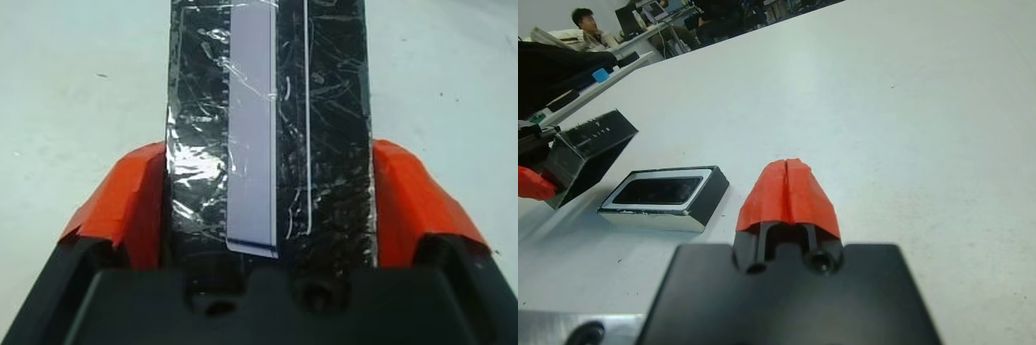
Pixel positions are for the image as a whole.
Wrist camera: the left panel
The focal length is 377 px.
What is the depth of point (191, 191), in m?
0.106
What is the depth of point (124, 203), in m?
0.087
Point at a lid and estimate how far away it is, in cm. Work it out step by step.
Location: (266, 58)
Edge pixels: (167, 94), (368, 94)
Apparent size = 368 - 167 = 201 px
Real size ≈ 6.0 cm
Distance = focal length × real size / apparent size = 377 × 6.0 / 201 = 11.3 cm
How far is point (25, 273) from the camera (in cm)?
11.9
